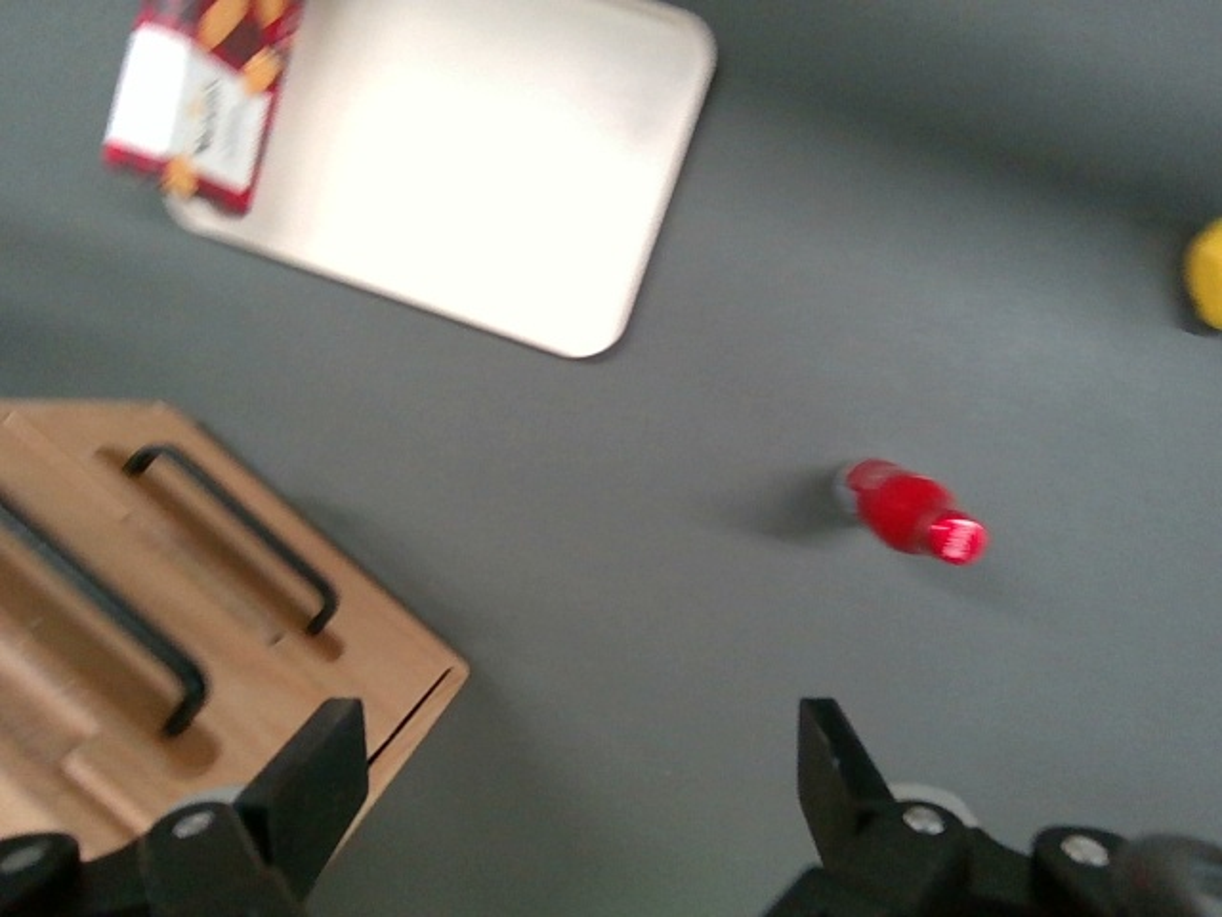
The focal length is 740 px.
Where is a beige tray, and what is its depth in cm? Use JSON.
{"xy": [472, 161], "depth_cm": 57.6}
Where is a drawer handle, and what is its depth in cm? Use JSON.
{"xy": [149, 453], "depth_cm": 48.1}
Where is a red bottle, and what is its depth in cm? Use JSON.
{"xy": [909, 511], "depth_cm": 44.0}
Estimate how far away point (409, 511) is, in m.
0.610
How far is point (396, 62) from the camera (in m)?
0.572
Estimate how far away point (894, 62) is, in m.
0.550
